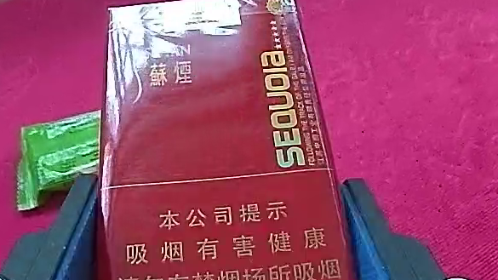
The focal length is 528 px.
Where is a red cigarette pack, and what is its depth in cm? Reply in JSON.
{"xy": [216, 156], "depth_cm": 10.8}
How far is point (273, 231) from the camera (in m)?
0.098
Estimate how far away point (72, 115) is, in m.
0.267
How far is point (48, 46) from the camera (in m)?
0.333
